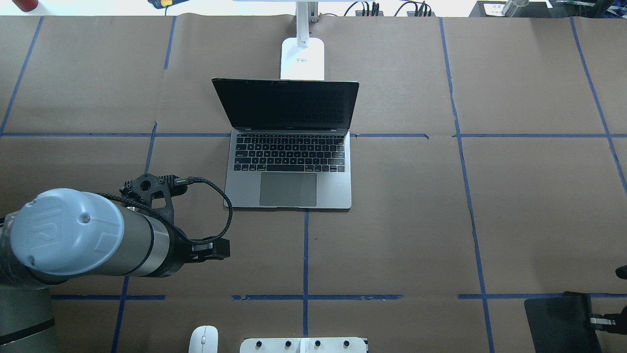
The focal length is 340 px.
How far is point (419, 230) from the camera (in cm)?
81.5
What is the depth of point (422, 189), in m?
0.851
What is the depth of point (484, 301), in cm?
75.7
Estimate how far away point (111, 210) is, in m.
0.334
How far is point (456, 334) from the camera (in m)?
0.733
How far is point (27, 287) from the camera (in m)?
0.330
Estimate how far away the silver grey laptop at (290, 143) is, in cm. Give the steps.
True span ~ 31.2 cm
Edge pixels: (229, 143), (350, 143)
Span in the image = 350 - 229 = 121 px
Distance = focal length * true span / span in the image = 340 * 31.2 / 121 = 87.7 cm
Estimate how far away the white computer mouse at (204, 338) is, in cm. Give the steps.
True span ~ 5.6 cm
Edge pixels: (190, 338), (218, 338)
Span in the image = 218 - 190 = 28 px
Distance = focal length * true span / span in the image = 340 * 5.6 / 28 = 68.0 cm
